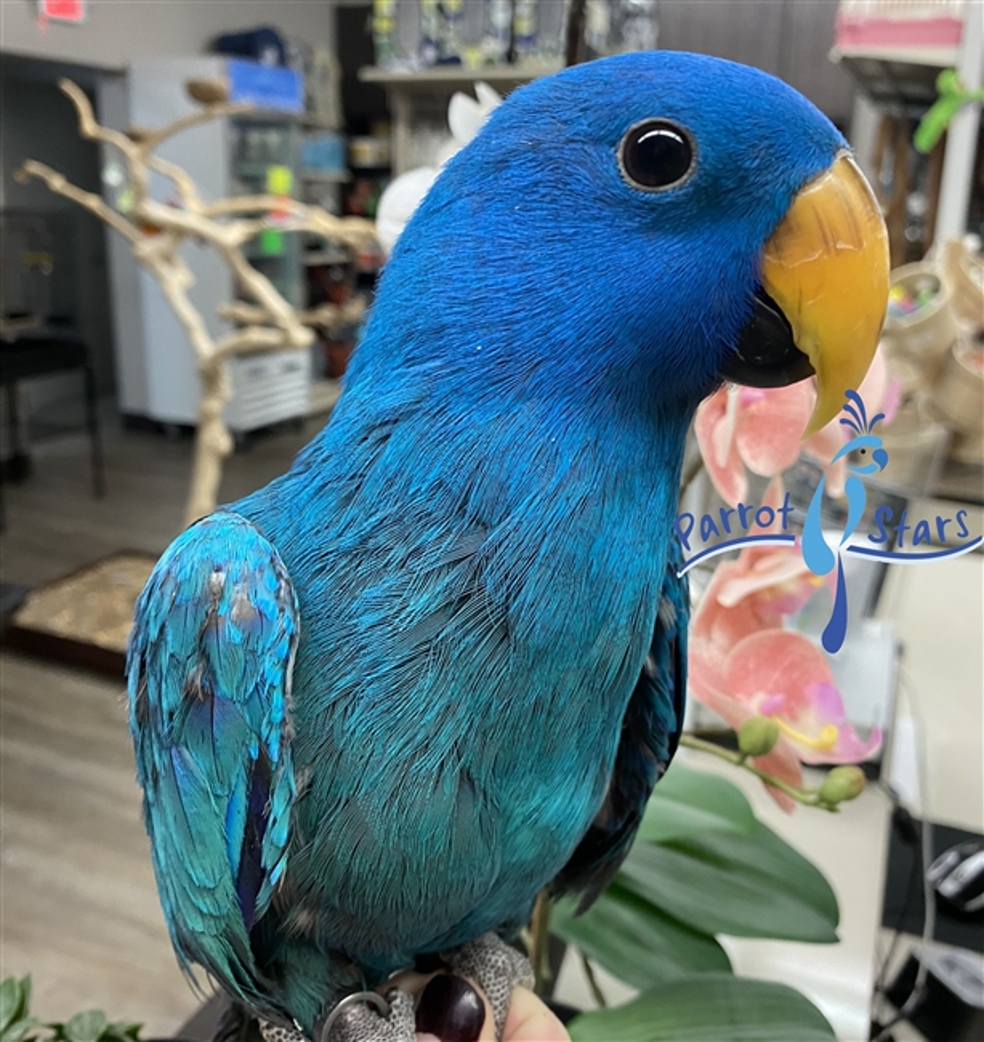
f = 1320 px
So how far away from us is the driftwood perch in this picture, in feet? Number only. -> 8.5
